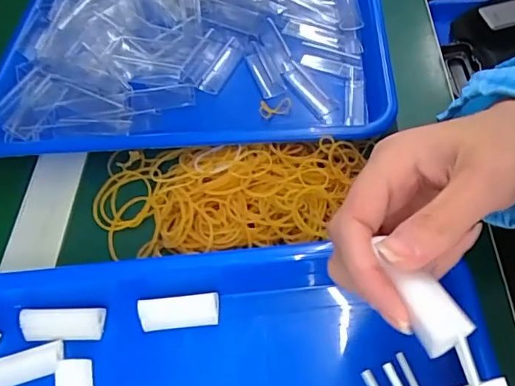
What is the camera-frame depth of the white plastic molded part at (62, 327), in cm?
28.8
